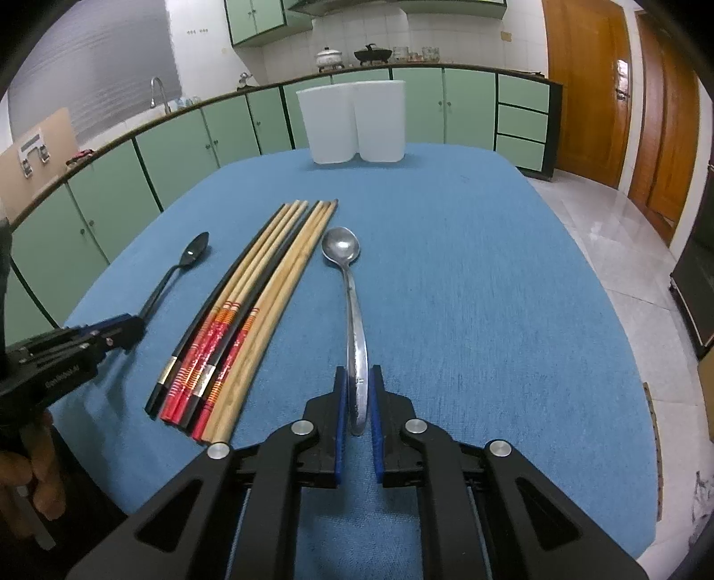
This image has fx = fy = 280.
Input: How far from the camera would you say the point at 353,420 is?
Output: 115 mm
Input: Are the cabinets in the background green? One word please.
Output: Yes
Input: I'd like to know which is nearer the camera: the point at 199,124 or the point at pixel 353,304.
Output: The point at pixel 353,304
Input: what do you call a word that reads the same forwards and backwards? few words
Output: A palindrome
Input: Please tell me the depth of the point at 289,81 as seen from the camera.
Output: 1644 mm
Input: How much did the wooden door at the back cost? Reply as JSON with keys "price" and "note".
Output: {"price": null, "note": "can't tell the price from a photo"}
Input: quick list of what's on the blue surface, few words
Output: Two spoons, a row of chopsticks, white containers
